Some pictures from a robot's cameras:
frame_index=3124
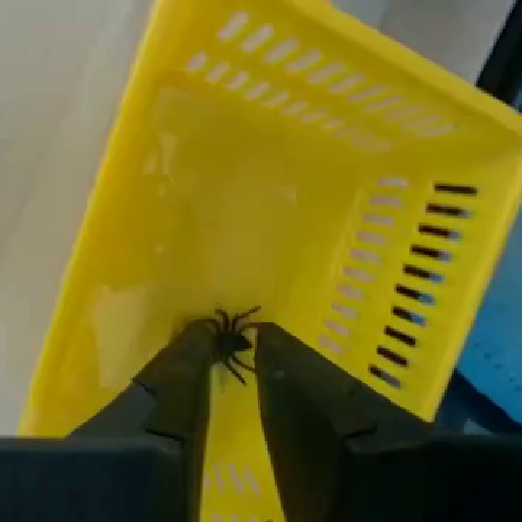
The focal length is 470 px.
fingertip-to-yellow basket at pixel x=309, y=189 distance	3.3 in
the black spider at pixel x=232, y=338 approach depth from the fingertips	2.3 in
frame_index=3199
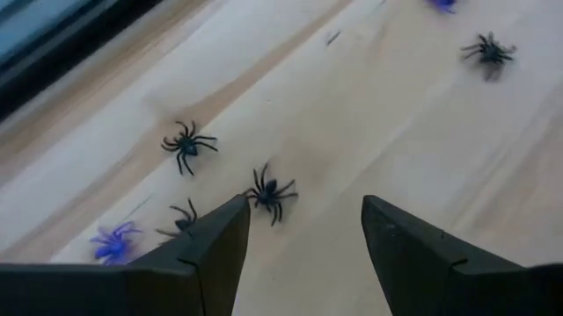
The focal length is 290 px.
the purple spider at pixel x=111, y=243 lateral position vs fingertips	4.2 in left
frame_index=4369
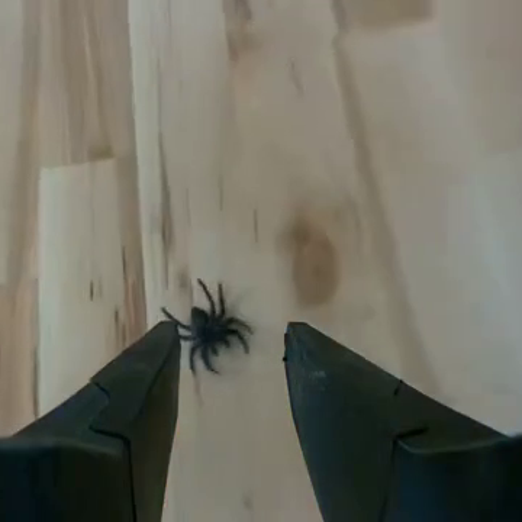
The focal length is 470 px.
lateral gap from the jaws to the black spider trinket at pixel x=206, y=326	0.2 in left
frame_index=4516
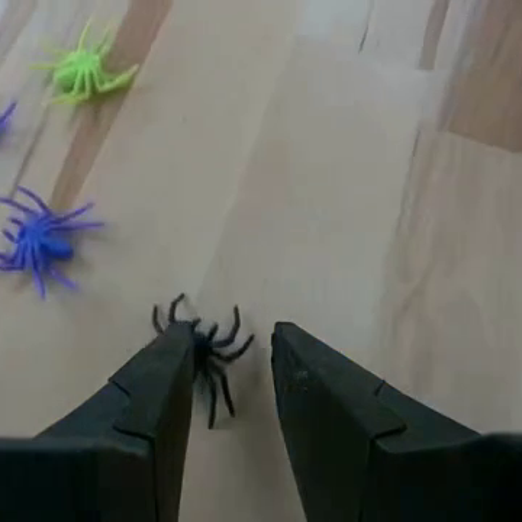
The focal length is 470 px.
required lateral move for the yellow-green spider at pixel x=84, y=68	left
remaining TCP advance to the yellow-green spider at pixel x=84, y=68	2.7 in
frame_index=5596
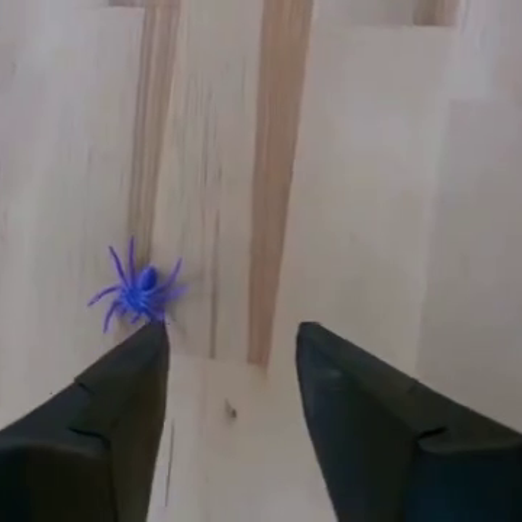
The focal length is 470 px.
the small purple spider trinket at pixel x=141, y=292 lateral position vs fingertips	1.1 in left
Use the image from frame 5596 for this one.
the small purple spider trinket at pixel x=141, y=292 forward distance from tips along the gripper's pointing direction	1.8 in
